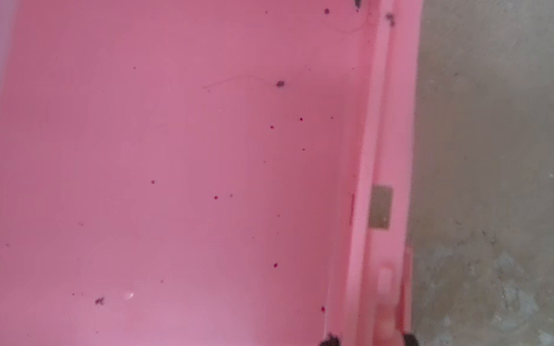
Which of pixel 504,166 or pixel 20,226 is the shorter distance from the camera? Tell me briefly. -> Closer: pixel 504,166
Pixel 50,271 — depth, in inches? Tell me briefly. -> About 6.1 inches.
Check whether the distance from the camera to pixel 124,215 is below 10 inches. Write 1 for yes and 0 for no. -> 1
